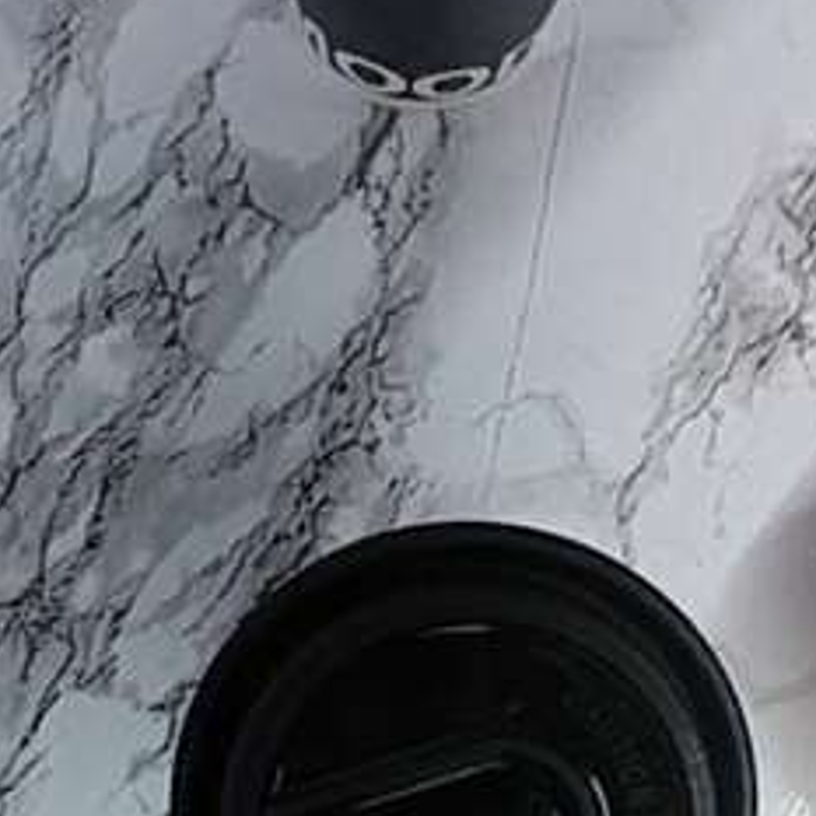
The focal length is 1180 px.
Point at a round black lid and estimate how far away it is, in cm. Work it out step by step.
Pixel: (464, 793)
Edge pixels: (173, 807), (754, 807)
Size in pixels = 754 - 173 = 581 px
Real size: about 8.5 cm
Distance = focal length * real size / size in pixels = 1180 * 8.5 / 581 = 17.3 cm
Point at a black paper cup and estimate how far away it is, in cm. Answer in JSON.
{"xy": [425, 5], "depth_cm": 23.2}
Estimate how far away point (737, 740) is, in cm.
16.8
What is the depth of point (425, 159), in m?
0.302
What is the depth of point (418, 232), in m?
0.300
